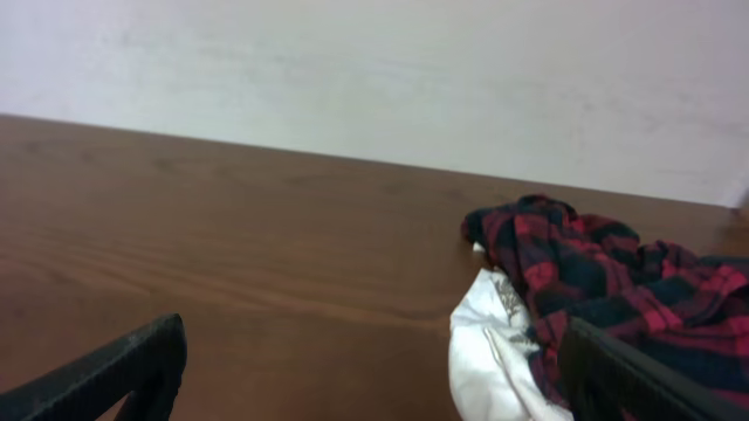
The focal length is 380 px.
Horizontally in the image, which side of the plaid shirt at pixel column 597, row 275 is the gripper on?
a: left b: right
a: left

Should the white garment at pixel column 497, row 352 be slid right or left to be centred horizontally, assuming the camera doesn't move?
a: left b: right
a: left

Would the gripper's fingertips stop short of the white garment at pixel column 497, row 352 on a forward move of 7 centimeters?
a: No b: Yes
b: Yes

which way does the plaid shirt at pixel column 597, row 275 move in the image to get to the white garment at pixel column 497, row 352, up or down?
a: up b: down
b: down

